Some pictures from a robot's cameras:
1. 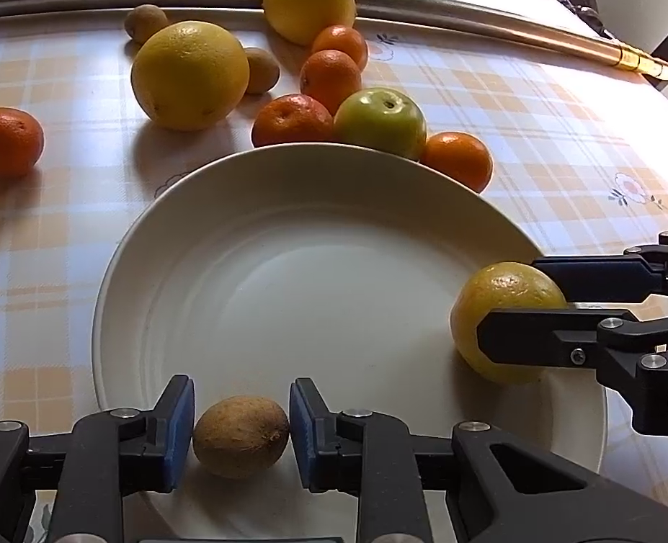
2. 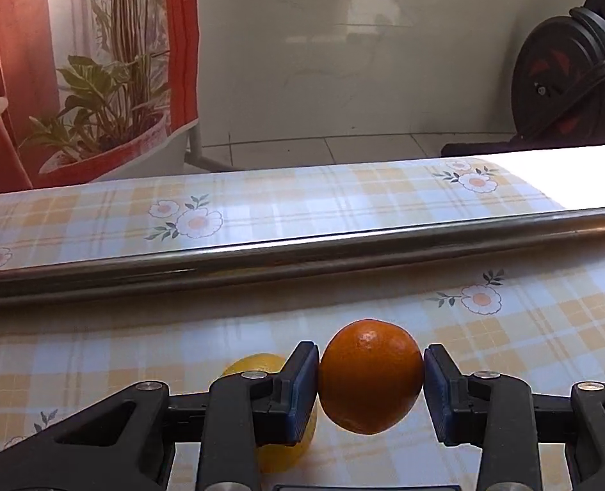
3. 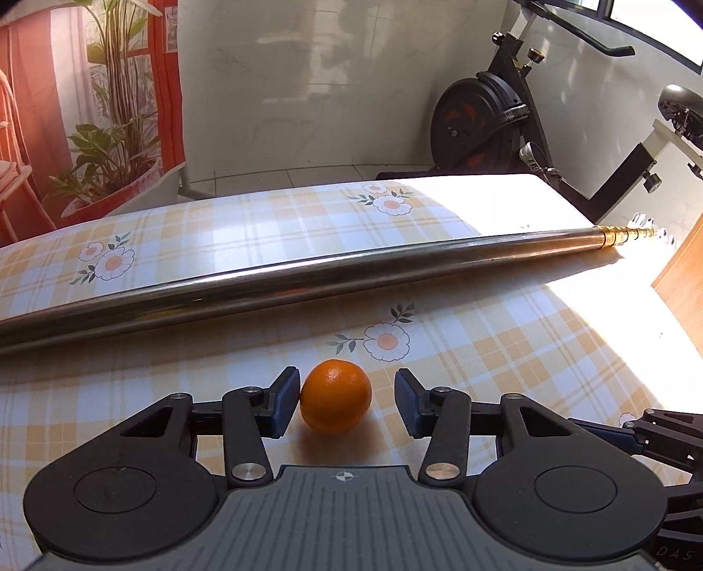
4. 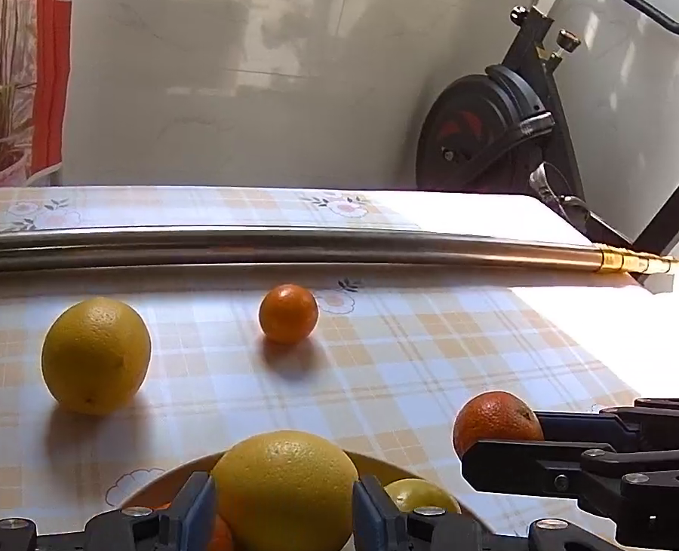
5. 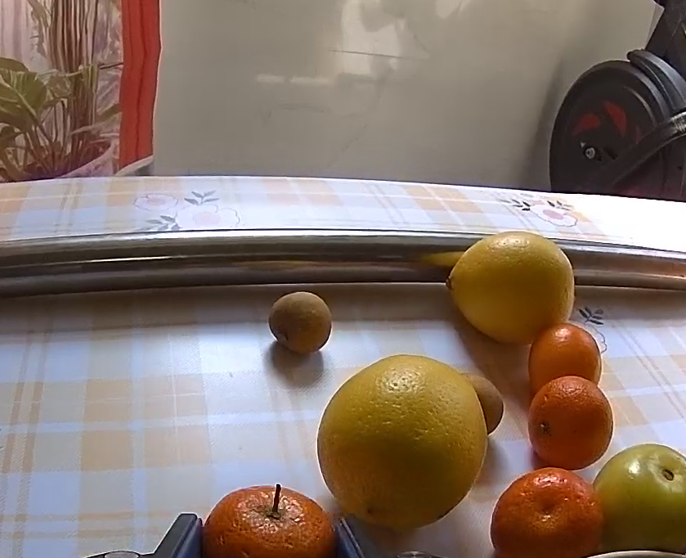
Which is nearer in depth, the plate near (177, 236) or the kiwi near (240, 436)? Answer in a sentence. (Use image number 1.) In the depth comparison of the plate near (177, 236) and the kiwi near (240, 436), the closer one is the kiwi.
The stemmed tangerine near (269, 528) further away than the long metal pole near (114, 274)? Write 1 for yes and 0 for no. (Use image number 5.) 0
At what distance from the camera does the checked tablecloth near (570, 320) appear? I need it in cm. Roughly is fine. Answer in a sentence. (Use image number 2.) The photo places the checked tablecloth near (570, 320) at a depth of 31 cm.
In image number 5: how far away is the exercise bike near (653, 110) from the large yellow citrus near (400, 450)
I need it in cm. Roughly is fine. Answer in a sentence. In the real scene, the large yellow citrus near (400, 450) and the exercise bike near (653, 110) are separated by 124 cm, point to point.
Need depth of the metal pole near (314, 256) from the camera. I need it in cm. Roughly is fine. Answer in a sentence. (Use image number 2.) The metal pole near (314, 256) is at a depth of 33 cm.
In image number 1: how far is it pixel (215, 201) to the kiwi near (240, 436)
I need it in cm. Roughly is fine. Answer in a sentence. As the crow flies, pixel (215, 201) to the kiwi near (240, 436) is 11 cm.
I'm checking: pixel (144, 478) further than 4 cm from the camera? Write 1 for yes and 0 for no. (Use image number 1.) 1
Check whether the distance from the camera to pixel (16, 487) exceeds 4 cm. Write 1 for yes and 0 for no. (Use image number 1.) 1
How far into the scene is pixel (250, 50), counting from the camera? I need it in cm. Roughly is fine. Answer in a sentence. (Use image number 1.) Seen from the camera, pixel (250, 50) lies at a depth of 28 cm.
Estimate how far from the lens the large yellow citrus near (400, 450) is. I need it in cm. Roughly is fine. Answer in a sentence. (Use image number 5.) The range from the camera to the large yellow citrus near (400, 450) is 18 cm.
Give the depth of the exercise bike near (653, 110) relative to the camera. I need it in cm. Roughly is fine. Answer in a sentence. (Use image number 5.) Looking through the camera, the exercise bike near (653, 110) is about 115 cm away.
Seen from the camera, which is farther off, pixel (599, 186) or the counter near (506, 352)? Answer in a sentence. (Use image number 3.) Of pixel (599, 186) and the counter near (506, 352), the one sitting further away is pixel (599, 186).
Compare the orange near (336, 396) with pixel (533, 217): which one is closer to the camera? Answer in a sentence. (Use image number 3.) Between pixel (533, 217) and the orange near (336, 396), the nearer to the camera turns out to be the orange near (336, 396).
